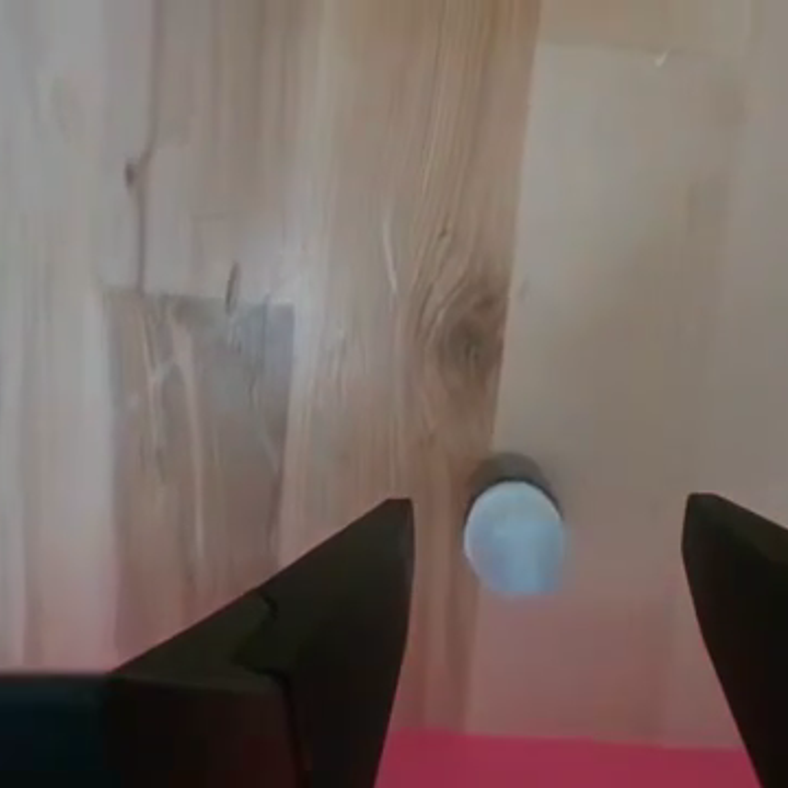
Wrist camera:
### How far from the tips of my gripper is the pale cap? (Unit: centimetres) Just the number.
1.3

